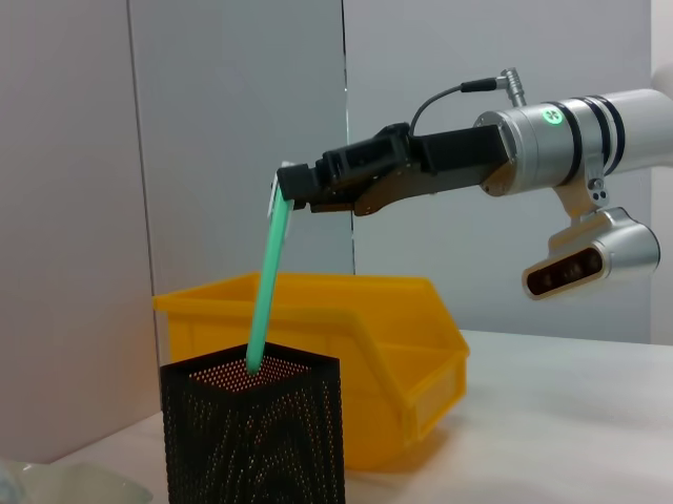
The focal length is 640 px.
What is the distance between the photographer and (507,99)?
0.870 metres

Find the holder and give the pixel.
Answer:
[253,431]

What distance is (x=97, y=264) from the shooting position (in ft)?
1.768

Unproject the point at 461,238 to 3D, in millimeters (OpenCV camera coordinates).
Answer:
(186, -23, 907)

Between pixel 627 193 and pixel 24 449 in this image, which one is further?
pixel 627 193

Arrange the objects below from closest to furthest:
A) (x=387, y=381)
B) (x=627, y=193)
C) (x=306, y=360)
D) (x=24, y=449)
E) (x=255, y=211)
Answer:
(x=306, y=360), (x=387, y=381), (x=24, y=449), (x=255, y=211), (x=627, y=193)

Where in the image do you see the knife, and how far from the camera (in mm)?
(268, 285), 367 mm

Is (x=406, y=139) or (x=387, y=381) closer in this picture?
(x=406, y=139)

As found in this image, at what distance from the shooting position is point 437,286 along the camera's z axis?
92.4cm

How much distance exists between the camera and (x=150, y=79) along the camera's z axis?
0.590 meters

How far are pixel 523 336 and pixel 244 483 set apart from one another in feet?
1.873

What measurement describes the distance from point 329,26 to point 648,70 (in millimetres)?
416

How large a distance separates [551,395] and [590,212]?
0.258 m

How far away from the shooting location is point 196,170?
0.644 metres

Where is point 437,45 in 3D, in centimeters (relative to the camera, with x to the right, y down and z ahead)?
(14.9, -28.8, 88.3)

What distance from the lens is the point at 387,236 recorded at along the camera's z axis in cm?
93.3

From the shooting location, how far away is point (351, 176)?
367mm

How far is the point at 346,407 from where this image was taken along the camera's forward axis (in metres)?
0.447

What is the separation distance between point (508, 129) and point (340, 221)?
532mm
